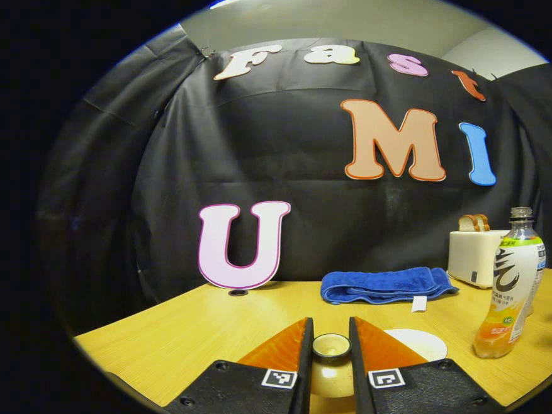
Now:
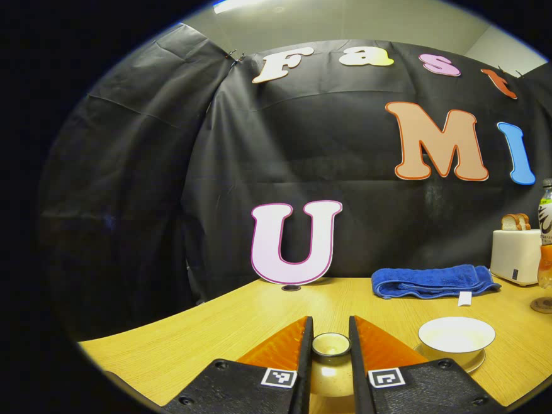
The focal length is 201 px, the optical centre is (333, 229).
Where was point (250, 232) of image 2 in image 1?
[197, 234]
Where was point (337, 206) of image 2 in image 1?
[285, 207]
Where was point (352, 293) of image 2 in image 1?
[300, 298]
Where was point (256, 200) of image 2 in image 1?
[204, 201]
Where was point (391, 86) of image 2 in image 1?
[352, 84]
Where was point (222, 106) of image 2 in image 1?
[180, 103]
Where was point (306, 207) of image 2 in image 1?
[253, 208]
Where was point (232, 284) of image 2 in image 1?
[180, 288]
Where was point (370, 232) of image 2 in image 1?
[318, 234]
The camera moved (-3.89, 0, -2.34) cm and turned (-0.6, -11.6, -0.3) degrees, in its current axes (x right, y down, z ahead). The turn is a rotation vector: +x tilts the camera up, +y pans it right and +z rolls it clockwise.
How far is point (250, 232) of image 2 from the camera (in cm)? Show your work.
In image 1: (197, 234)
Lens distortion: too large to triangulate
Depth by eye: about 66.2 cm
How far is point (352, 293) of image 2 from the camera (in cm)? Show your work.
In image 1: (300, 298)
Lens distortion: too large to triangulate
Depth by eye: about 50.6 cm
